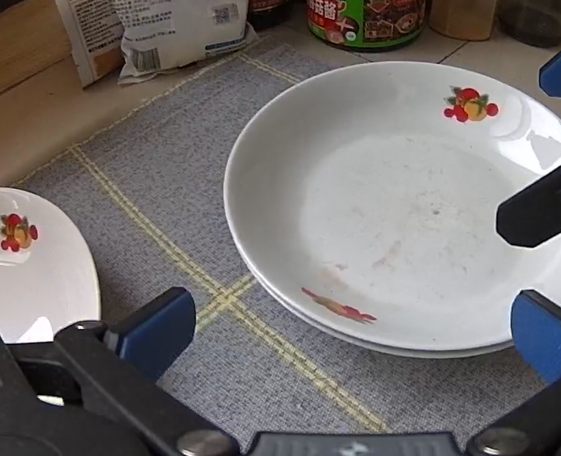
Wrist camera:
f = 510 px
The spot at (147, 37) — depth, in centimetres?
~33.5 centimetres
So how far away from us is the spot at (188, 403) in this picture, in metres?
~0.199 metres
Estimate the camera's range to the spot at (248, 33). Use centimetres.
~36.7 centimetres
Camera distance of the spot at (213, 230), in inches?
~10.2 inches
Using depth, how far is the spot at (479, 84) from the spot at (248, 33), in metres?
~0.185 metres
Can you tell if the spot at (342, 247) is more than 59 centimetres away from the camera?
No
